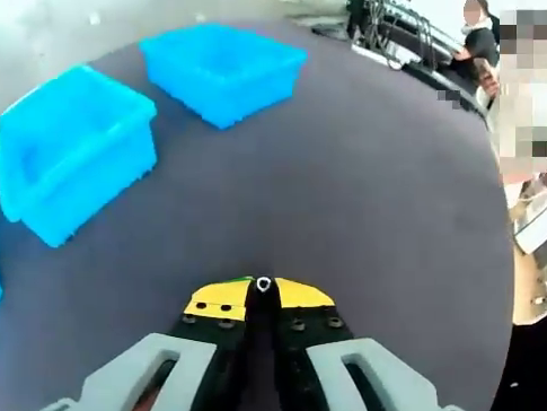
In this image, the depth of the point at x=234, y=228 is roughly 5.9 in.
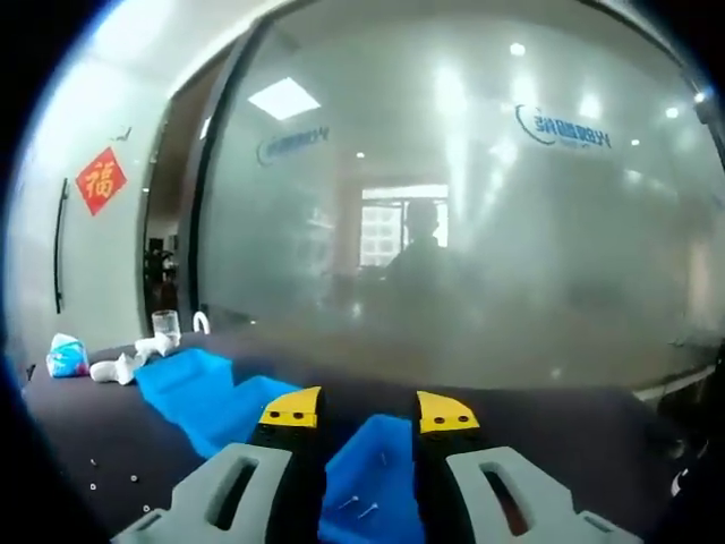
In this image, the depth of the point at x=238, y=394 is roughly 10.5 in.
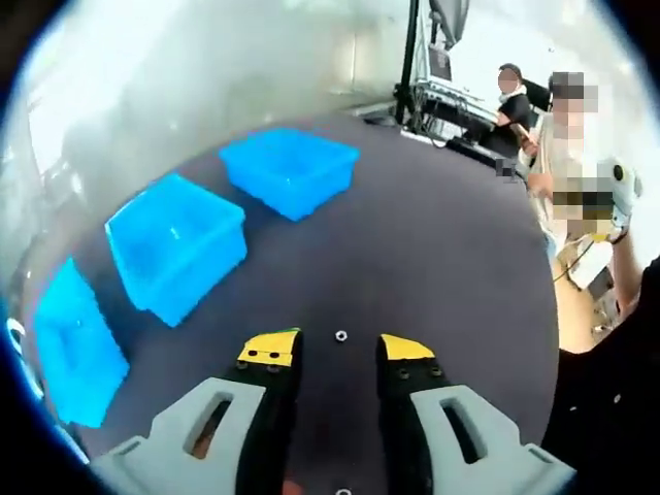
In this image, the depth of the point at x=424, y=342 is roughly 5.9 in.
